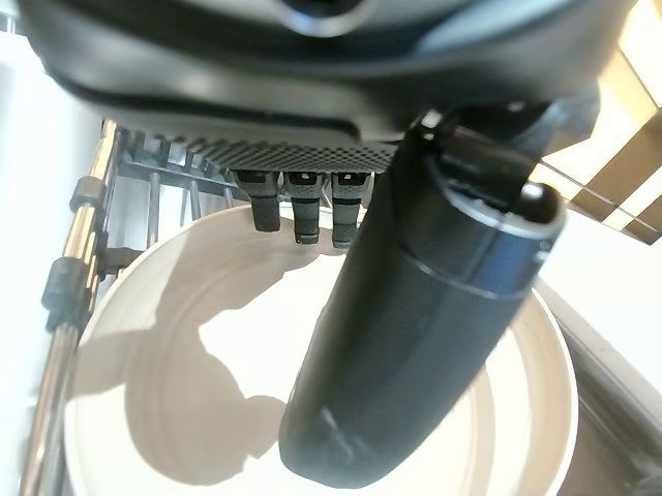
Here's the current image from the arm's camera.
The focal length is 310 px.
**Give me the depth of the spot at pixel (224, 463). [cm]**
About 13.6cm.

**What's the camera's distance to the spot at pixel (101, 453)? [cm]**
About 11.5cm.

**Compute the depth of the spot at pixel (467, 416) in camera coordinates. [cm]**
About 16.9cm.

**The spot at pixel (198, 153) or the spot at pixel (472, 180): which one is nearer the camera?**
The spot at pixel (472, 180).

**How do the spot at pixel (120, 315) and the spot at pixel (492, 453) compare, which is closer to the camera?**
The spot at pixel (120, 315).

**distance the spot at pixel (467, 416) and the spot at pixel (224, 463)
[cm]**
About 12.1cm.

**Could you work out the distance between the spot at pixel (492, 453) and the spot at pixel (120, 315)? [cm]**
About 18.5cm.

